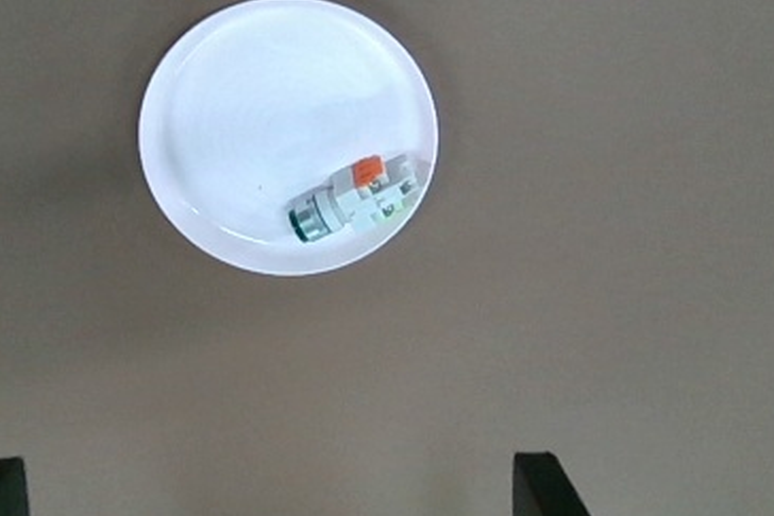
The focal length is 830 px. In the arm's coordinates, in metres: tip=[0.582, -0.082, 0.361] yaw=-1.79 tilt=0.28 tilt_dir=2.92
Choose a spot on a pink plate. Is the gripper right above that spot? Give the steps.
Pink plate: pixel (279, 105)
Going straight down, the gripper lands at: (300, 42)
Error right in the image ≈ -0.015 m
Error up in the image ≈ -0.040 m
Image right, in the arm's axes = (cos(yaw), sin(yaw)) = (cos(-1.79), sin(-1.79)) = (-0.217, -0.976)
Image up, in the arm's axes = (-sin(yaw), cos(yaw)) = (0.976, -0.217)
Move = error right × image right + error up × image up = -0.015 × (-0.217, -0.976) + (-0.040) × (0.976, -0.217) = (-0.036, 0.023) m
Target = tip + move = (0.582, -0.082) + (-0.036, 0.023) = (0.546, -0.059) m
Length of the move = √((-0.036)² + 0.023²) = 0.043 m
Lined up (within 0.02 m)? 0.043 ≥ 0.02, so no
